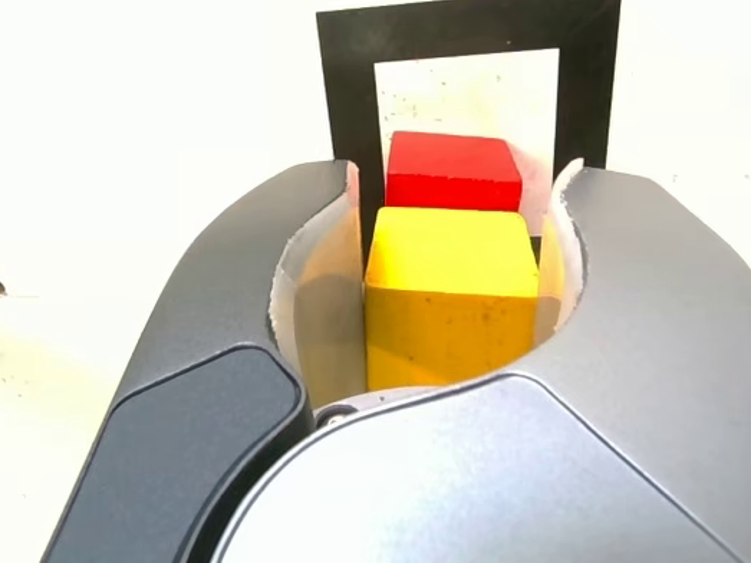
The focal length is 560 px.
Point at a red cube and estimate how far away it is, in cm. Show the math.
Location: (453, 173)
Edge pixels: (387, 168), (519, 174)
Size in the image = sqrt((519 - 387)**2 + (174 - 168)**2) = 132 px
Physical size ~ 4.0 cm
Depth = focal length * physical size / size in the image = 560 * 4.0 / 132 = 17.0 cm
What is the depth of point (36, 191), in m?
0.23
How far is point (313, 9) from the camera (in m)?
0.19
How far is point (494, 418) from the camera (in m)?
0.06
